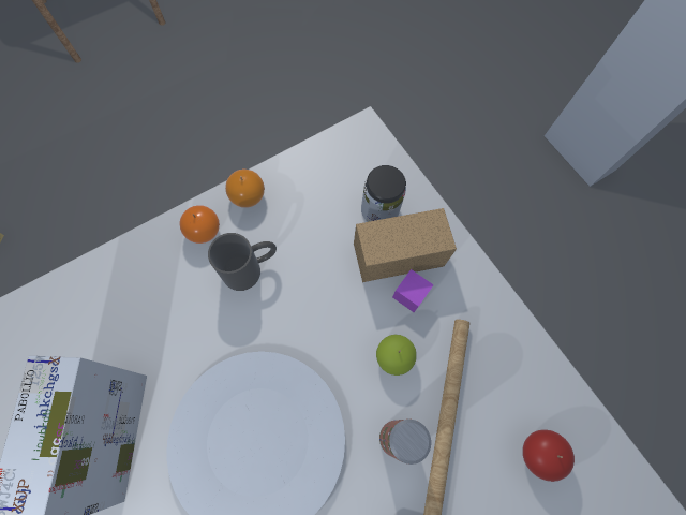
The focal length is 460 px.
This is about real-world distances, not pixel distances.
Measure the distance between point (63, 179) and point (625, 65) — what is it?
194.0cm

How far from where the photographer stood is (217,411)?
70.5cm

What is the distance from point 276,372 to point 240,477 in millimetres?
156

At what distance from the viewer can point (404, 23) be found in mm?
2018

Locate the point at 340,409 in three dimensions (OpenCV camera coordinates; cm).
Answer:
(-0.4, 23.6, 71.5)

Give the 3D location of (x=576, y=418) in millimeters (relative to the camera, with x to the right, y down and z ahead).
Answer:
(364, 252, 720)

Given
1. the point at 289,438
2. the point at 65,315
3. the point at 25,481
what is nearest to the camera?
the point at 25,481

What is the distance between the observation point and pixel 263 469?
2.230 ft

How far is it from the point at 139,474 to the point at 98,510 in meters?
0.091

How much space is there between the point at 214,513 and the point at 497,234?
1.351 metres

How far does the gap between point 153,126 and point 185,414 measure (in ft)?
4.694

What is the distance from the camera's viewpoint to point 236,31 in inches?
77.79

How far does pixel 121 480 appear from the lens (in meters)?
0.651

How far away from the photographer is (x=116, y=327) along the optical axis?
74.9 centimetres

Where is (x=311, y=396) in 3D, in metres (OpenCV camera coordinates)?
(-0.049, 0.214, 0.710)

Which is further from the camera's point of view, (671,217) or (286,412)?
(671,217)

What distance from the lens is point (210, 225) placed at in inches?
29.99

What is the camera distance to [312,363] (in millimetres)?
738

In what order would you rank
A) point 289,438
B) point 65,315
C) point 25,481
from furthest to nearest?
1. point 65,315
2. point 289,438
3. point 25,481

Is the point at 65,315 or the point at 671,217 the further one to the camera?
the point at 671,217

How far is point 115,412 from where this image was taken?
0.622 meters

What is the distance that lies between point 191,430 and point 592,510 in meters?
0.604

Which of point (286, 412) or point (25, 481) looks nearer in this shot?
point (25, 481)
